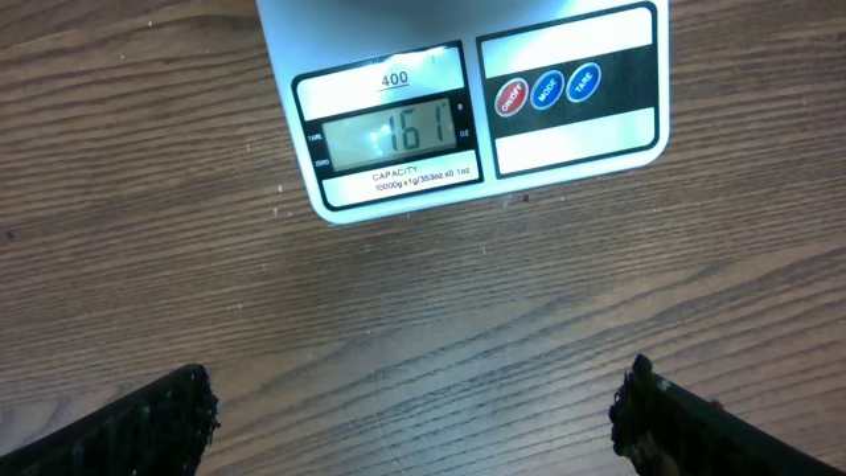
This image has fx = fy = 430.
**How big is the display near 386,136 along its longest side?**
about 51 mm

**what is distance of the scale near 463,99 to the camera**
about 170 mm

**How much is the width of the display near 386,136?**
about 20 mm

**I need the actual distance from the display near 386,136 to the scale near 463,99, not the on-screen one.**
about 34 mm

